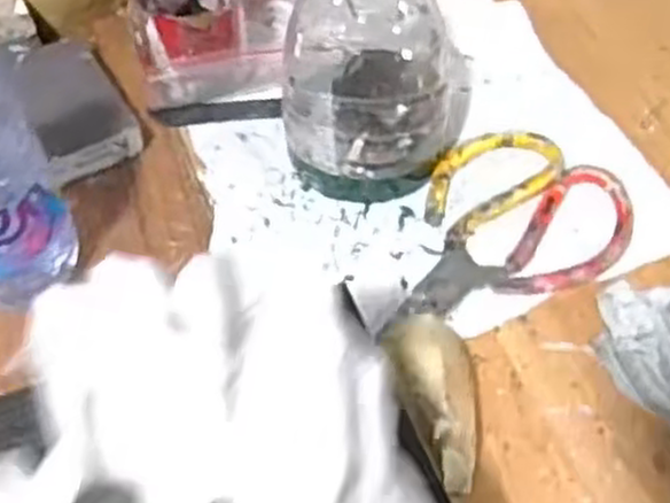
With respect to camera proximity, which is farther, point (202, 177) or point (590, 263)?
point (202, 177)

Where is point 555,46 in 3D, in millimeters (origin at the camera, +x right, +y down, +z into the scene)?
(157, -146, 639)

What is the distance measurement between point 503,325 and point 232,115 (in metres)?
0.229

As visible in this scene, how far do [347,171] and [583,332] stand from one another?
0.532ft

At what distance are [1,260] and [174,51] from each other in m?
0.175

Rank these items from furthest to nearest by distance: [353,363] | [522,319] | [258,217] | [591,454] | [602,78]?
[602,78] → [258,217] → [522,319] → [591,454] → [353,363]

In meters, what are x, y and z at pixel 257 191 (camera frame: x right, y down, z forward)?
(-0.047, -0.037, 0.558)

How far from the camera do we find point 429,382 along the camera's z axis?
16.26 inches

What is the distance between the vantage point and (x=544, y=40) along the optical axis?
0.642 metres

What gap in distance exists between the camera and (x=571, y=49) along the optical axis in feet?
2.090

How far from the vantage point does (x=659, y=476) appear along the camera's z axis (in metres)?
0.439

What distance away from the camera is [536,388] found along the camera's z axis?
0.471 m

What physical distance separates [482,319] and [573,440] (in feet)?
0.265

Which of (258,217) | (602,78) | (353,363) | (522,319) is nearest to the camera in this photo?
(353,363)

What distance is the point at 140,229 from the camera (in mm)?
544

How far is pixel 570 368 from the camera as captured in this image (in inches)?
18.79

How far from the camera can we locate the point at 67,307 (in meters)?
0.333

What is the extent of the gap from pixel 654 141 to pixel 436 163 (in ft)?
0.492

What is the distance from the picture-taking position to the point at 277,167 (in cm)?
56.9

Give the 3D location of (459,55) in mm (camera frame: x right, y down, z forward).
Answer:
(86, -135, 624)

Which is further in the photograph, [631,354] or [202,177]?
[202,177]

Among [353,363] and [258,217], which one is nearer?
[353,363]

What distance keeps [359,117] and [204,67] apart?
138 mm
